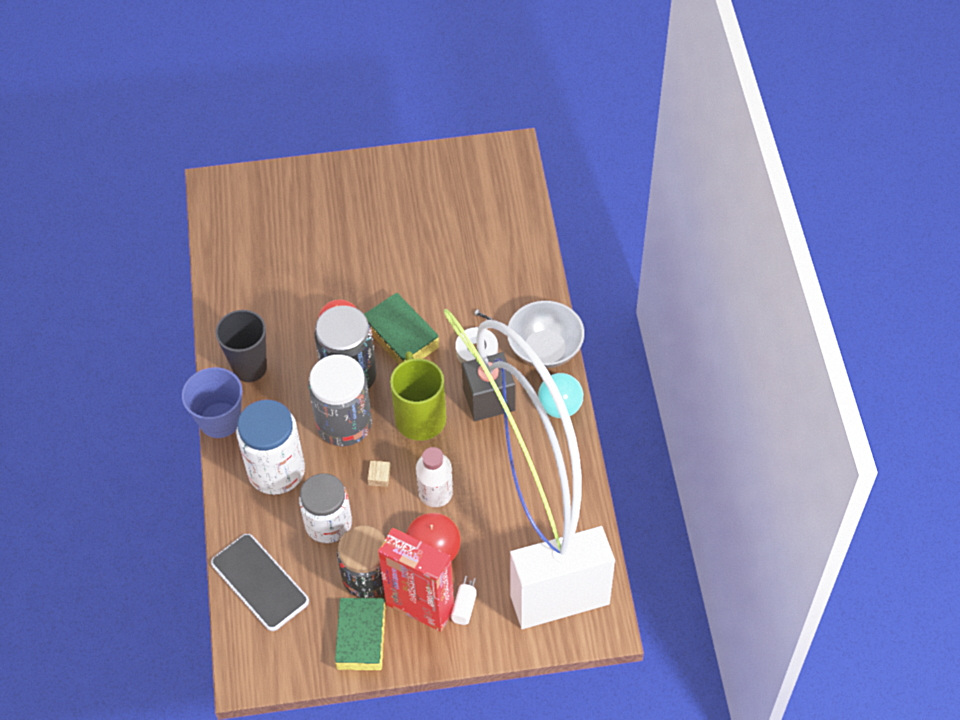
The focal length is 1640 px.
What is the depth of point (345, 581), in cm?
230.3
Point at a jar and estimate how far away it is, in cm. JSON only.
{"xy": [346, 338], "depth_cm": 240.3}
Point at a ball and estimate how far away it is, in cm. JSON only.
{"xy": [567, 392], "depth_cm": 243.2}
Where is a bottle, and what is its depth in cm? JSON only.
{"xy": [434, 478], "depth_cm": 233.8}
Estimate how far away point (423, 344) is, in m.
2.517
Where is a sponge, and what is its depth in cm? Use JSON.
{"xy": [401, 329], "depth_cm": 253.2}
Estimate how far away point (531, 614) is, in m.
2.263
